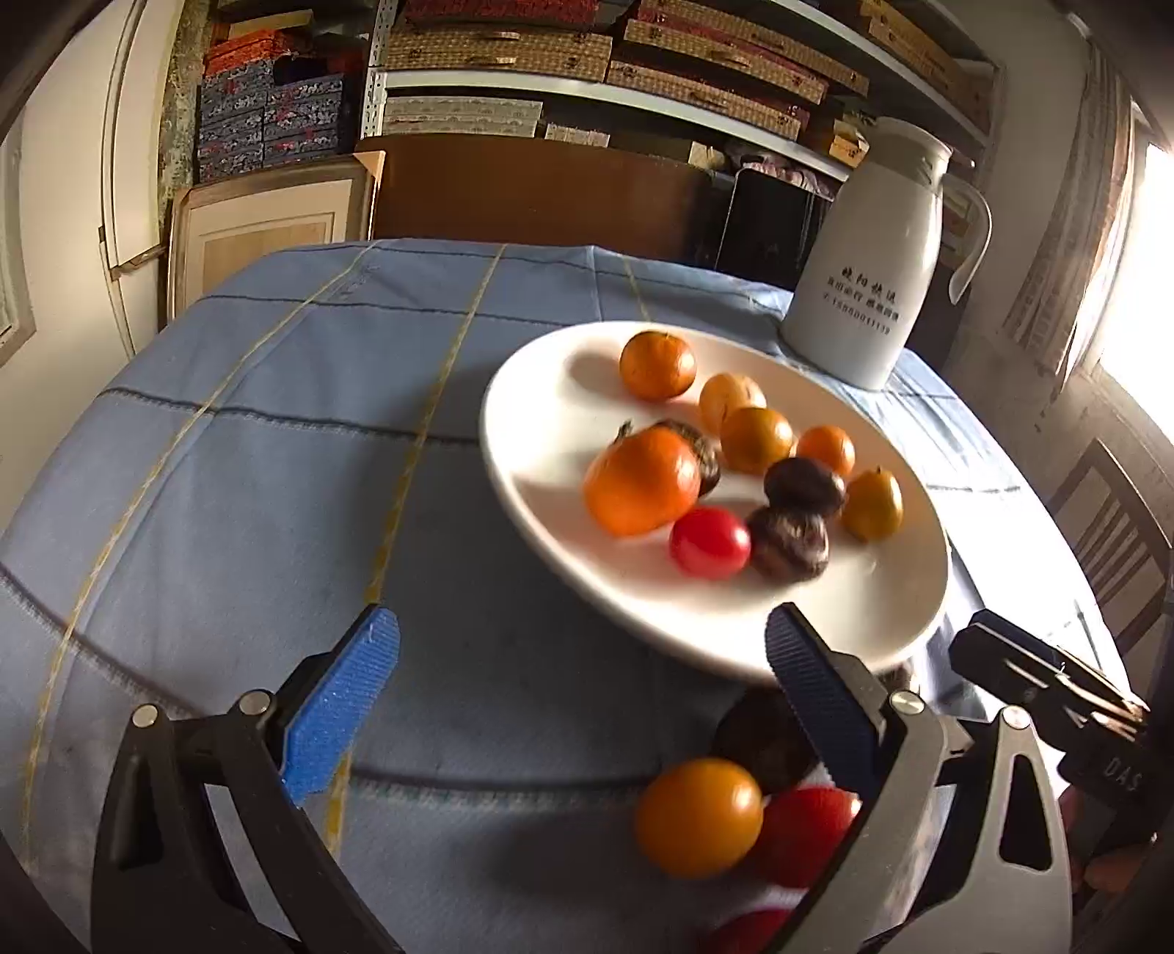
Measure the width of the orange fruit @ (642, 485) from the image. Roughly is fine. about 5cm
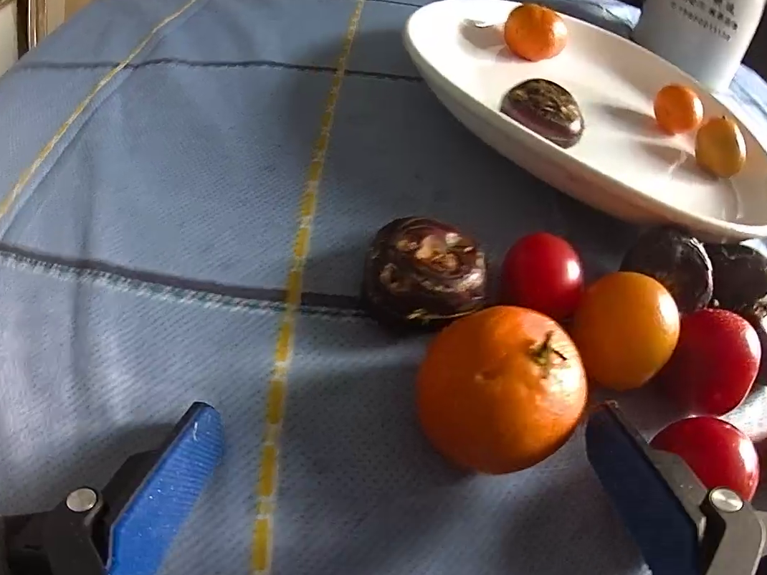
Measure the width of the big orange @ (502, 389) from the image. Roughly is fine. about 4cm
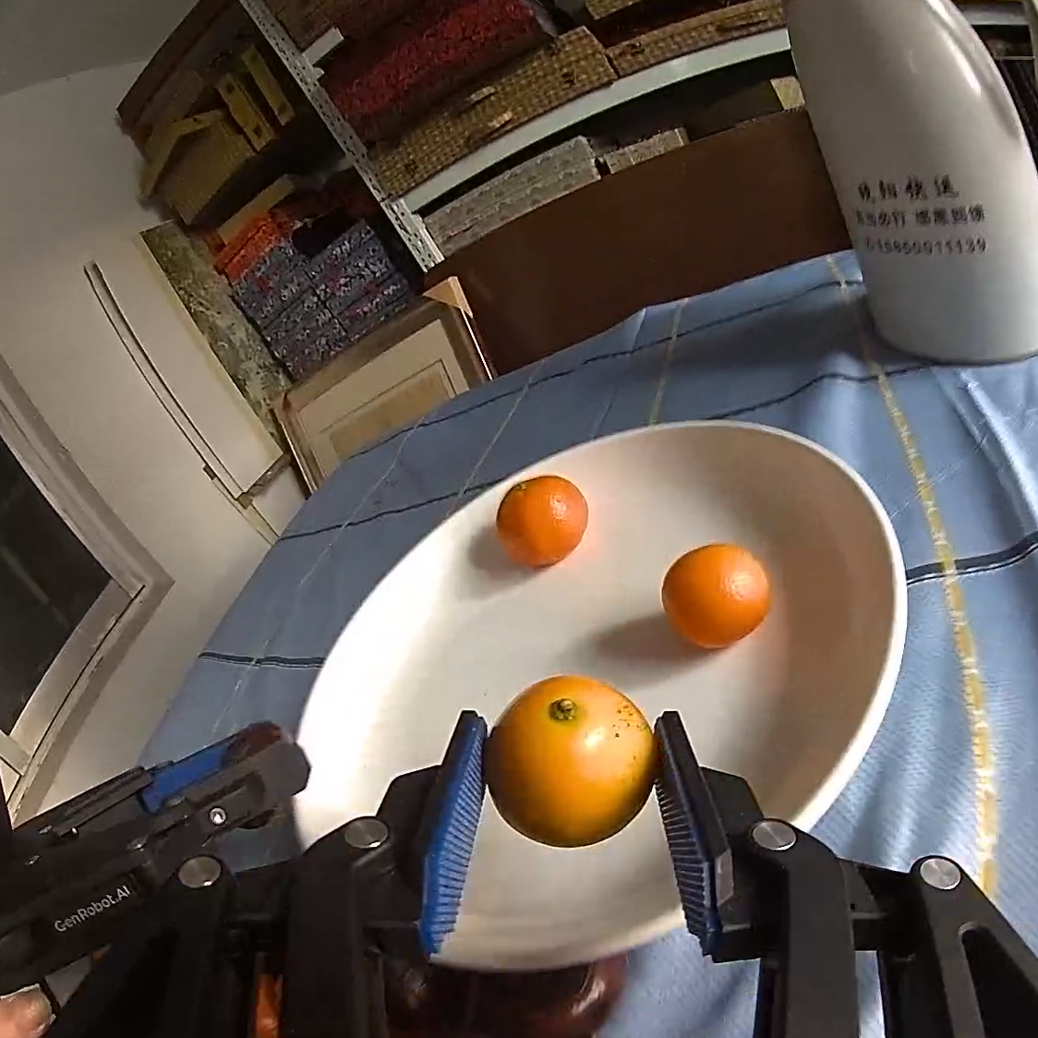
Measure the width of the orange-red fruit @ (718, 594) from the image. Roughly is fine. about 4cm
